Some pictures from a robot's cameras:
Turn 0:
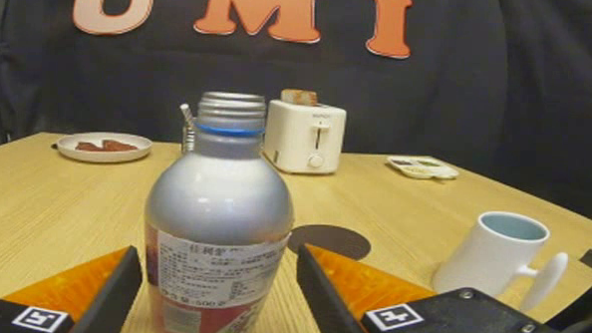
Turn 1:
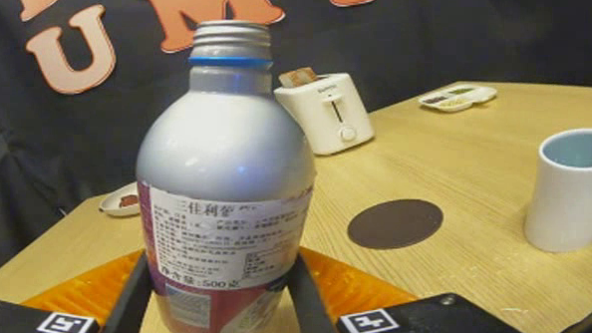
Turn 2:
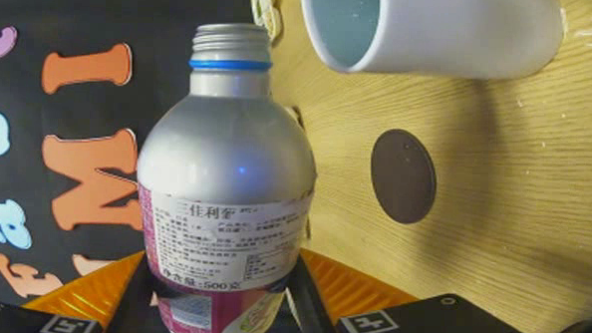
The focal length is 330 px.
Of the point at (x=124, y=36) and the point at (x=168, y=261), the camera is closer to the point at (x=168, y=261).
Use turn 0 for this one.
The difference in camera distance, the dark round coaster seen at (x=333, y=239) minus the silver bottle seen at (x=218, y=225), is 244 mm.
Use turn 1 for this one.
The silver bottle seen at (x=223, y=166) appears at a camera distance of 90 mm.
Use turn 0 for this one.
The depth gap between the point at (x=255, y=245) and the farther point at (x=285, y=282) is 132 mm.
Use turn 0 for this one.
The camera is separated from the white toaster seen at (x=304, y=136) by 610 mm.
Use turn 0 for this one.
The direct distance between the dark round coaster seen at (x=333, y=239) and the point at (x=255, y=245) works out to 249 mm.
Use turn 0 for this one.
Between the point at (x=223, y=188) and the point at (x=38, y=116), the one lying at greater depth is the point at (x=38, y=116).
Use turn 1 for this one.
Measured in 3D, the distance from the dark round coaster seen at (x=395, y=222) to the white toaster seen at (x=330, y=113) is 313 mm.
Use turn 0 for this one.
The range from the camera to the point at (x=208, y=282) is 140 mm.
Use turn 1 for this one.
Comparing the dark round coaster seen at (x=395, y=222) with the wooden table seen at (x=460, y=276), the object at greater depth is the dark round coaster.
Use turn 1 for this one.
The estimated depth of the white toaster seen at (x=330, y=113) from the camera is 577 mm.
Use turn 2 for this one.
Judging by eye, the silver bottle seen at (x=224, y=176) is 89 mm from the camera.
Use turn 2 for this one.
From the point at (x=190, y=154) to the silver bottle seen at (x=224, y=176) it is 12 mm.
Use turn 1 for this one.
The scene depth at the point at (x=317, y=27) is 832 mm.
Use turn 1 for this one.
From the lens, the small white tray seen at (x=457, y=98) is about 633 mm away.
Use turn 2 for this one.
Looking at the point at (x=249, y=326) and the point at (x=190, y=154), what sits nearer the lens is the point at (x=190, y=154).
